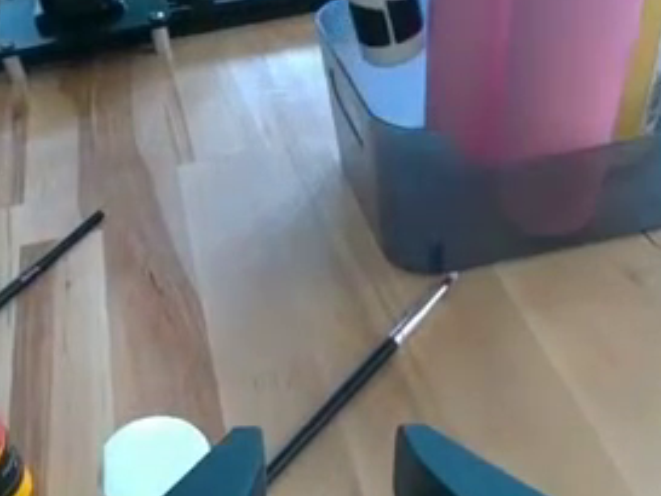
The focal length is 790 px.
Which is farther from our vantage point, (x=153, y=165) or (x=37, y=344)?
(x=153, y=165)

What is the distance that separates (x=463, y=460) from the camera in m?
0.09

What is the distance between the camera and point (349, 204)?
416 millimetres

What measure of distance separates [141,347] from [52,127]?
8.75 inches

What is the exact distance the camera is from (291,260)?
0.38 m

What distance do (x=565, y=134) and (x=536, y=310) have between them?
76 mm

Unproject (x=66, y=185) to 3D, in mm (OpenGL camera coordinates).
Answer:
(-153, 36, -447)

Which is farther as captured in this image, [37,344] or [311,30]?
[311,30]

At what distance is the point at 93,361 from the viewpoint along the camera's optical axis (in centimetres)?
33.6

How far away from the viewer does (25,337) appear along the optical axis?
35.0cm

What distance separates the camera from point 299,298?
361mm

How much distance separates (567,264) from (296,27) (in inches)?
12.03

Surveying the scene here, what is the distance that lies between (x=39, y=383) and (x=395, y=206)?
0.566 ft

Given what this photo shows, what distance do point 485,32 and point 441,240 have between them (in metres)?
0.09

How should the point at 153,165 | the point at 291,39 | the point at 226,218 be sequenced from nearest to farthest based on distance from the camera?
the point at 226,218
the point at 153,165
the point at 291,39

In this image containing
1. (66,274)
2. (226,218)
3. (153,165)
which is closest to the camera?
(66,274)

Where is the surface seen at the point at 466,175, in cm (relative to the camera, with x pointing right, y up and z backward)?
(5.5, 2.9, -33.1)

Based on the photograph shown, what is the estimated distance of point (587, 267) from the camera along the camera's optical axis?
0.37 meters

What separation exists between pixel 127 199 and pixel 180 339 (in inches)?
4.73

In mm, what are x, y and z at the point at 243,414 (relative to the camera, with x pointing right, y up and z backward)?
(-35, -67, -309)

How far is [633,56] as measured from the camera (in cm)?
35.5

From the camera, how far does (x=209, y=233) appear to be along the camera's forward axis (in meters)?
0.40
